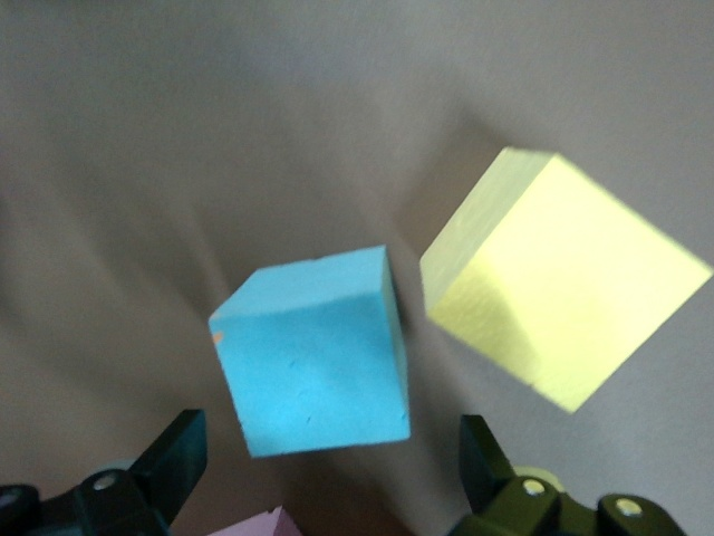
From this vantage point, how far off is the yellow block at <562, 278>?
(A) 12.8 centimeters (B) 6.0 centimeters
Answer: A
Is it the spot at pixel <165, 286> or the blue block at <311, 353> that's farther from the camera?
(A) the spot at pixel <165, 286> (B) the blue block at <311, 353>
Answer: A
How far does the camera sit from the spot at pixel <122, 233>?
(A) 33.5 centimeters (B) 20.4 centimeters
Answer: B
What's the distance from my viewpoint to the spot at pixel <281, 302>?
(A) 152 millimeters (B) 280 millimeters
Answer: A
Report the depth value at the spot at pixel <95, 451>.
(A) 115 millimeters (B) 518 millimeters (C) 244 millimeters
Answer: C
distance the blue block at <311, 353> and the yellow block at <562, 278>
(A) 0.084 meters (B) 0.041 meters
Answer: A
